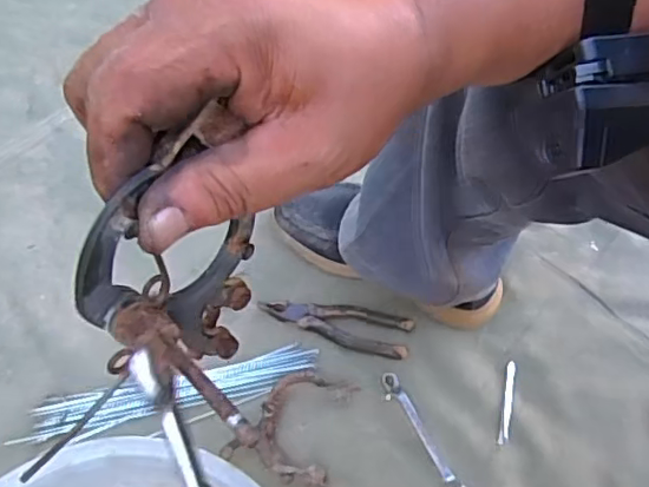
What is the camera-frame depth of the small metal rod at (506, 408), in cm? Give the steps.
Opposite edges: (512, 360), (502, 446)
Physical size across the line of sight ≈ 9.1 cm
Size in the image = √((512 − 502)² + (446 − 360)²) = 87 px
Focal length ≈ 670 px
Depth = focal length × physical size / size in the image = 670 × 9.1 / 87 = 70.1 cm
